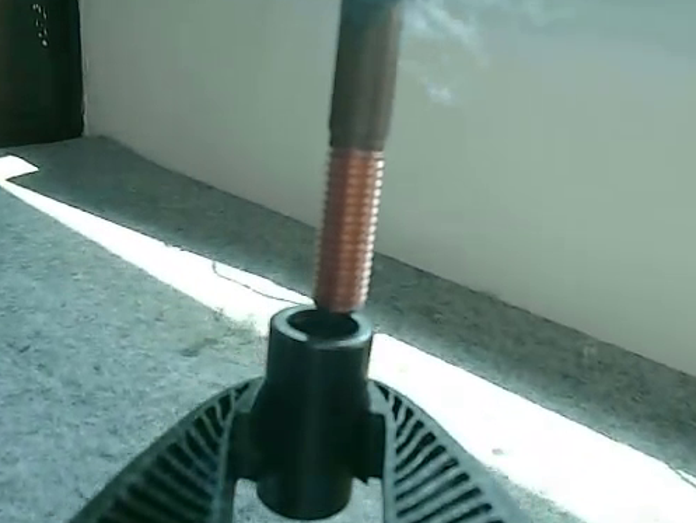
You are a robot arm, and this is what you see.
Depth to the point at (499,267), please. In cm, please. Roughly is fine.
51 cm.

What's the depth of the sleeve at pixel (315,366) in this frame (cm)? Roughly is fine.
11 cm.

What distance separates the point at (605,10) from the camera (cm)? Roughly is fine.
42 cm.

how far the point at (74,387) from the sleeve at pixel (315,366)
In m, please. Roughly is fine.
0.28 m.

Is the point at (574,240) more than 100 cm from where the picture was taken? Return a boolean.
False

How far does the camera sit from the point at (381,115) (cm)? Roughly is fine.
11 cm.

